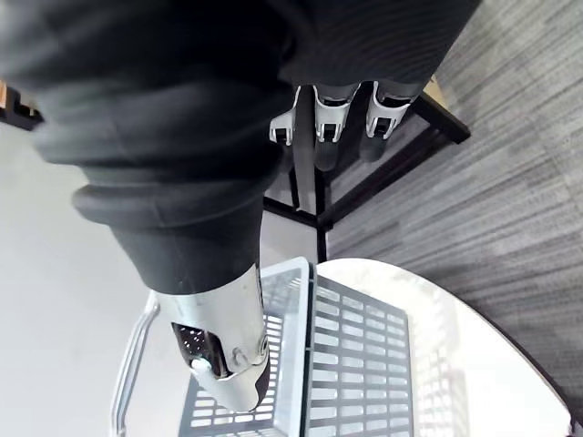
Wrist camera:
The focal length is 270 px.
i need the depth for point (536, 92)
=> About 71.2 cm
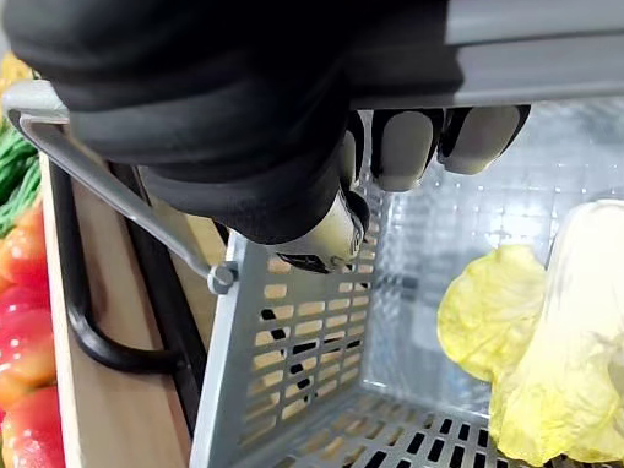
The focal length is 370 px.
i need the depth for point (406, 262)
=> About 33.5 cm
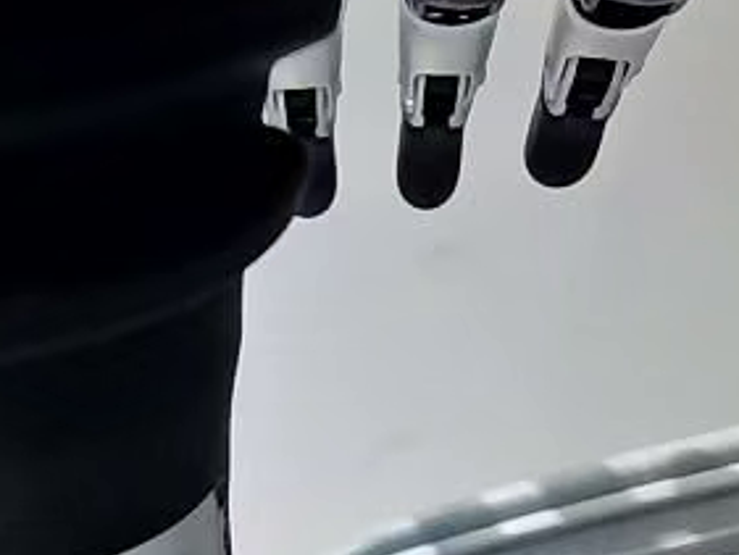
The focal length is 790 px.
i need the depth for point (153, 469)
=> About 6.9 cm
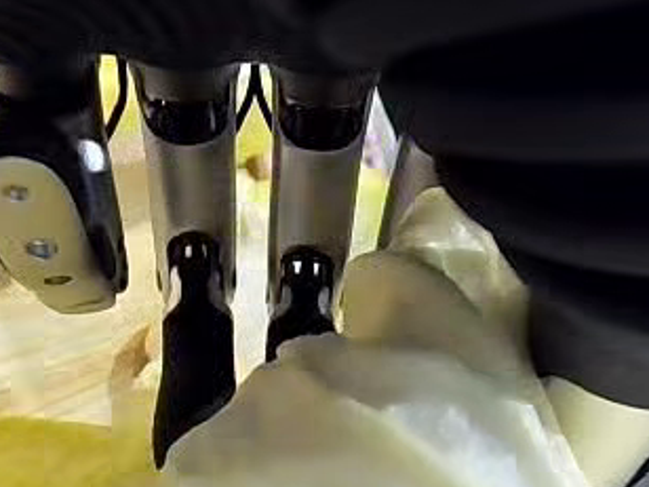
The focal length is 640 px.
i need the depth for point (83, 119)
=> About 9.0 cm
